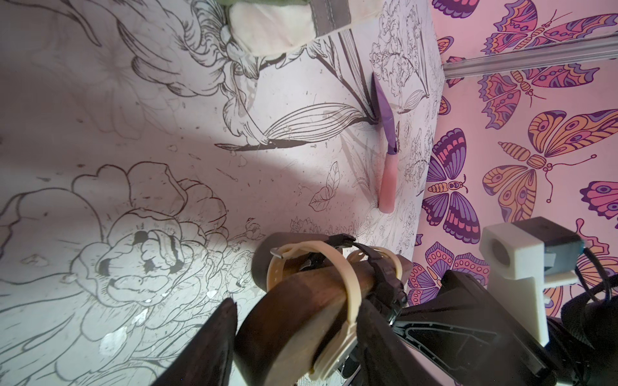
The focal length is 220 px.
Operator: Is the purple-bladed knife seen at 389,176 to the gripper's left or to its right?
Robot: Right
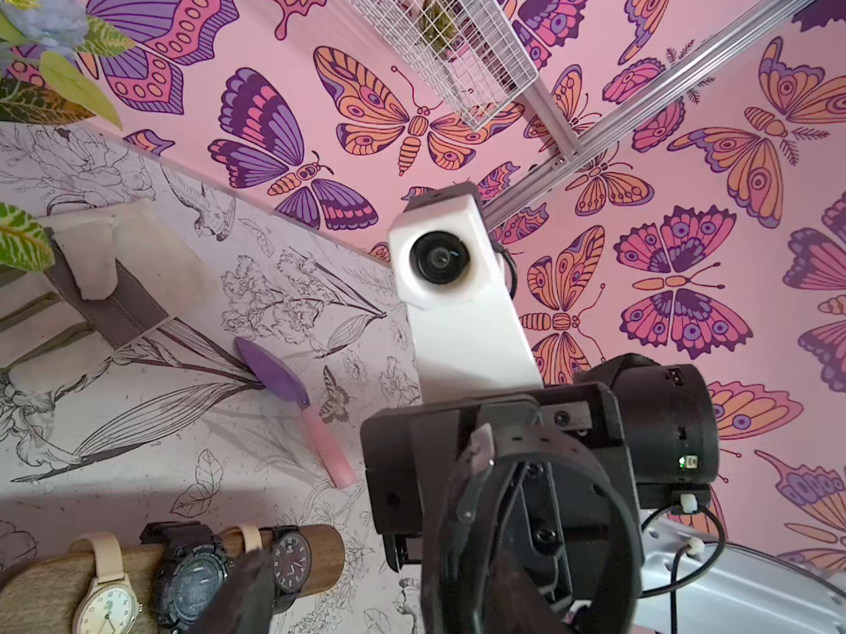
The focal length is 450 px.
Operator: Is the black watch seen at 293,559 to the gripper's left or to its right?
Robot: Left
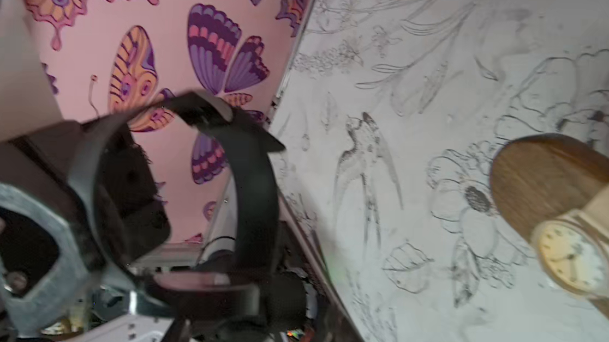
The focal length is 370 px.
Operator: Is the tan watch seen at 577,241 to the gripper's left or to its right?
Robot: Right
